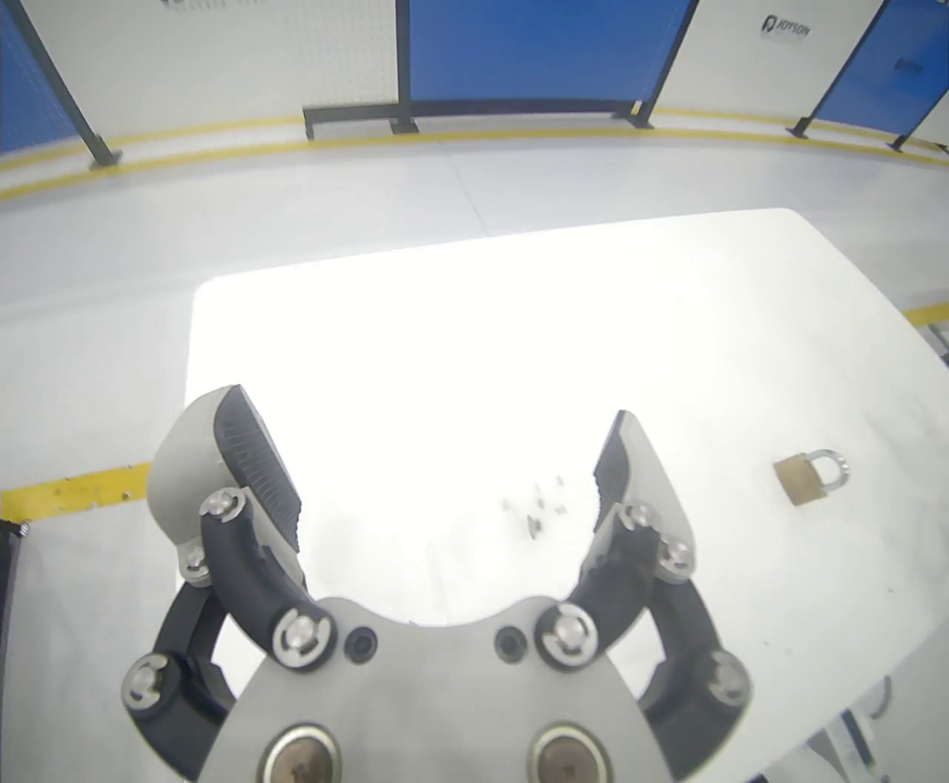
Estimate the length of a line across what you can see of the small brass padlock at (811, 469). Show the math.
Physical size ≈ 4.2 cm
Edges: (806, 454), (822, 498)
Apparent size = √((822 − 806)² + (498 − 454)²) = 47 px
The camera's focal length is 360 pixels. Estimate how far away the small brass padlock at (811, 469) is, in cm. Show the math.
Distance from the camera = focal length × physical size / apparent size = 360 × 4.2 / 47 = 32.2 cm
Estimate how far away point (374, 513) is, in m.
0.293
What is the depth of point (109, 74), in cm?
128.9
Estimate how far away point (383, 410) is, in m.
0.342
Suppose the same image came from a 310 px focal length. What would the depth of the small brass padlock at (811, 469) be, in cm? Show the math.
Distance from the camera = focal length × physical size / apparent size = 310 × 4.2 / 47 = 27.7 cm
